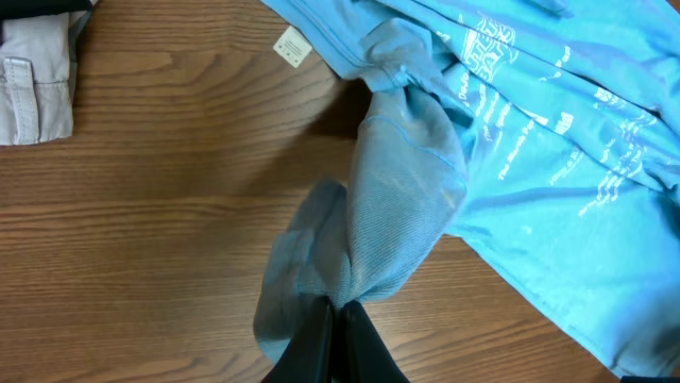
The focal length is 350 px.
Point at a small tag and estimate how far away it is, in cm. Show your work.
Location: (291, 47)
Endpoints: (280, 36), (304, 57)
Apparent span = sqrt((304 - 280)**2 + (57 - 36)**2) = 32 px
Physical span ~ 2.6 cm
Distance from the camera = focal length * physical span / apparent span = 350 * 2.6 / 32 = 28.4 cm
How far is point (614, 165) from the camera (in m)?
0.364
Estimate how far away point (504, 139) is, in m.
0.340
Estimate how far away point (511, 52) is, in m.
0.307
